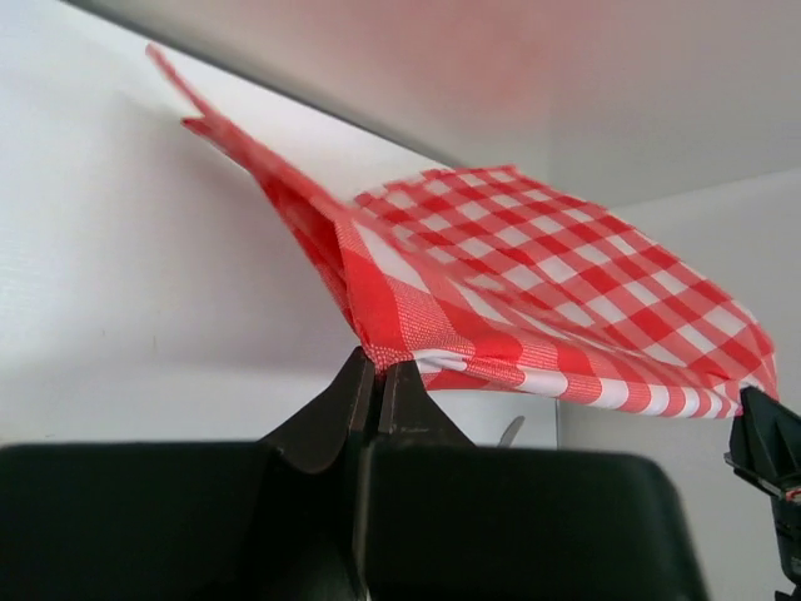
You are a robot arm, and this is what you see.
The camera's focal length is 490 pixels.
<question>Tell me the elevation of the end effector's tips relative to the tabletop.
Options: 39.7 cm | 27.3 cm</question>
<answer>39.7 cm</answer>
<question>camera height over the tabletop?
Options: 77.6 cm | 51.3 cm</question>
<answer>51.3 cm</answer>
